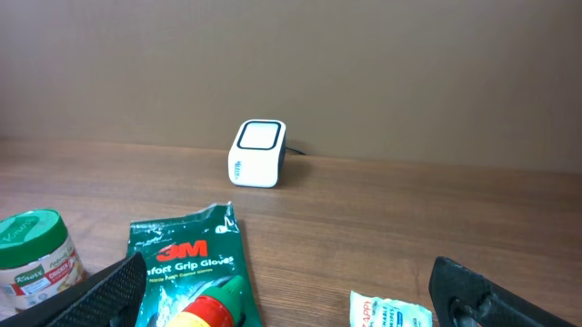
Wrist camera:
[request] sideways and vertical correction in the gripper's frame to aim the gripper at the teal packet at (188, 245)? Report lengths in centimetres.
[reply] Left: 12.3 cm, down: 17.0 cm
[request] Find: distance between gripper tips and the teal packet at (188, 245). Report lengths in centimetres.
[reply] About 29.8 cm
